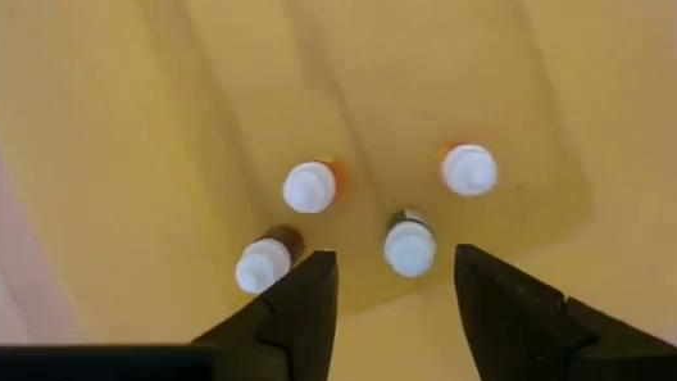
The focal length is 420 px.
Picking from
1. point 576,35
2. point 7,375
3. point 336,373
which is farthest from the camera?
point 336,373

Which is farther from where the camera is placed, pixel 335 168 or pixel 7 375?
pixel 335 168

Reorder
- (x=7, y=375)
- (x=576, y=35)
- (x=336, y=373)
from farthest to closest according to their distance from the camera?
(x=336, y=373) → (x=576, y=35) → (x=7, y=375)

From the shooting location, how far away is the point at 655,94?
157mm

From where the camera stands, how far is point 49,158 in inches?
7.63

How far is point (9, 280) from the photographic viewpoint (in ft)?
0.668

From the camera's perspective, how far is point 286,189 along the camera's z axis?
0.452ft

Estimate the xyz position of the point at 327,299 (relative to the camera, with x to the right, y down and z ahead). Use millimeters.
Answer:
(-2, 22, 84)

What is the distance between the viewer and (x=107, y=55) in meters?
0.185

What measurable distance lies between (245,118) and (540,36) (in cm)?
12.6

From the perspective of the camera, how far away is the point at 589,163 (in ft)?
0.534

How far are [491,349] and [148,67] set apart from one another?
0.573 ft

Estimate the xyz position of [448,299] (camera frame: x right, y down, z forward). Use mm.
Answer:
(48, 47, 176)

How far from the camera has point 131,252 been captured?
19.3 centimetres

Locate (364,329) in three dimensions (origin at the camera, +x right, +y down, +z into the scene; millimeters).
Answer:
(12, 61, 183)

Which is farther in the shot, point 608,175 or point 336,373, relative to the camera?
point 336,373

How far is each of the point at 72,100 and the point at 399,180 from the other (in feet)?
0.493

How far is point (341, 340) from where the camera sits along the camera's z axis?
0.185 metres

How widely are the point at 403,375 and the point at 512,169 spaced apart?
0.334 ft

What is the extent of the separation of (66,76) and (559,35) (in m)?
0.212

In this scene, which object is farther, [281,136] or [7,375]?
[281,136]

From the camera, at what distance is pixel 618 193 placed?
0.533 feet

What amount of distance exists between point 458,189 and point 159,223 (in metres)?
0.134
